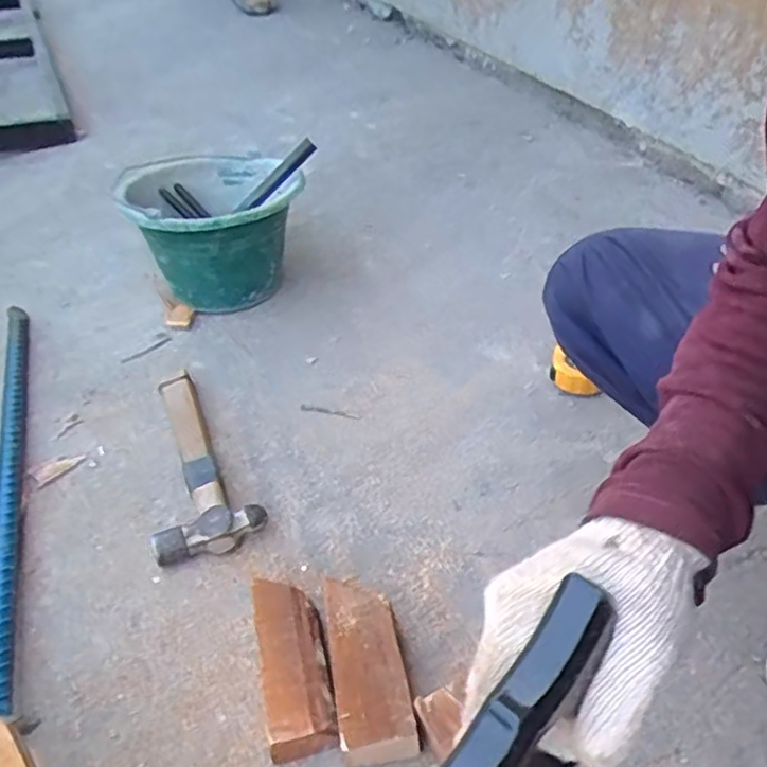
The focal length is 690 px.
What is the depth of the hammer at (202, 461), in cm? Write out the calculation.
Edge pixels: (159, 384), (245, 536)
True span parallel to the image plane ≈ 19.7 cm
Span in the image = √((245 - 159)² + (536 - 384)²) = 175 px
Depth = focal length · true span / span in the image = 690 · 19.7 / 175 = 77.7 cm
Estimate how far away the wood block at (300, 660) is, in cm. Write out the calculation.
Edge pixels: (279, 581), (303, 758)
True span parallel to the image plane ≈ 14.8 cm
Span in the image = √((303 - 279)² + (758 - 581)²) = 179 px
Depth = focal length · true span / span in the image = 690 · 14.8 / 179 = 57.1 cm
